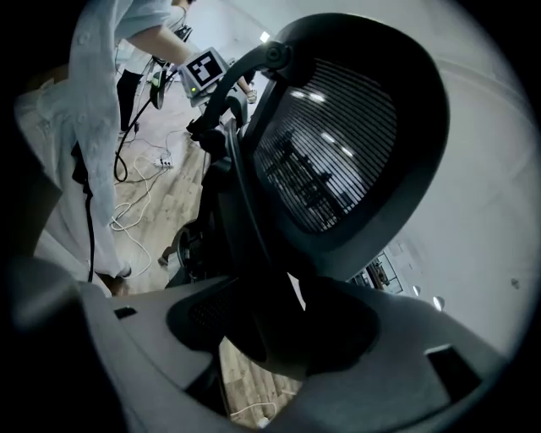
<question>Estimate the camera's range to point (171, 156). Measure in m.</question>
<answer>1.229 meters</answer>
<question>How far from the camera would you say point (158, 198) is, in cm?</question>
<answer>91.1 centimeters</answer>
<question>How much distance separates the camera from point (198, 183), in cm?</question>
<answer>138.7 centimeters</answer>
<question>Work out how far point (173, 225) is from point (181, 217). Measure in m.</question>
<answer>0.111 meters</answer>
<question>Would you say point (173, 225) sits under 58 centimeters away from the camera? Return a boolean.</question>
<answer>false</answer>
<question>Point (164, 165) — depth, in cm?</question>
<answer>109.2 centimeters</answer>
